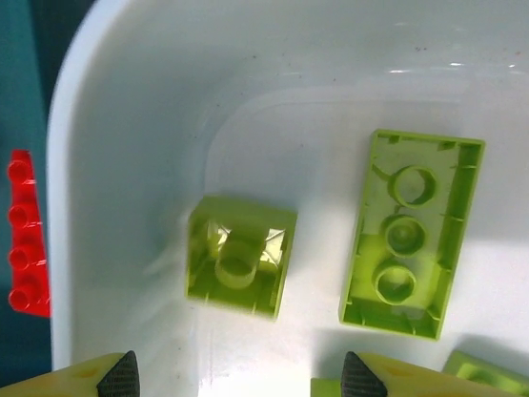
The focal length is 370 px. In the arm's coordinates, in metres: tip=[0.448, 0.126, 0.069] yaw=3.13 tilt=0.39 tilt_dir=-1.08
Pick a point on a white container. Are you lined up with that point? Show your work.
White container: at (120, 115)
Spot straight below the gripper: (261, 320)
Gap right in the picture ≈ -0.029 m
Gap up in the picture ≈ 0.064 m
Picture right, in the arm's axes = (cos(yaw), sin(yaw)) = (cos(3.13), sin(3.13)) = (-1.000, 0.012)
Picture up, in the arm's axes = (-sin(yaw), cos(yaw)) = (-0.012, -1.000)
Move = gap right × picture right + gap up × picture up = -0.029 × (-1.000, 0.012) + 0.064 × (-0.012, -1.000) = (0.028, -0.064) m
New position = tip + move = (0.448, 0.126) + (0.028, -0.064) = (0.476, 0.062) m
Distance to move = √(0.028² + (-0.064)²) = 0.070 m
Lined up (within 0.02 m)? 0.070 ≥ 0.02, so no
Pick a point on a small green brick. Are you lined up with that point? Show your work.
Small green brick: at (240, 256)
Spot straight below the gripper: (261, 320)
Gap right in the picture ≈ -0.005 m
Gap up in the picture ≈ 0.024 m
Picture right, in the arm's axes = (cos(yaw), sin(yaw)) = (cos(3.13), sin(3.13)) = (-1.000, 0.012)
Picture up, in the arm's axes = (-sin(yaw), cos(yaw)) = (-0.012, -1.000)
Move = gap right × picture right + gap up × picture up = -0.005 × (-1.000, 0.012) + 0.024 × (-0.012, -1.000) = (0.005, -0.024) m
New position = tip + move = (0.448, 0.126) + (0.005, -0.024) = (0.453, 0.102) m
Distance to move = √(0.005² + (-0.024)²) = 0.025 m
Lined up (within 0.02 m)? 0.025 ≥ 0.02, so no
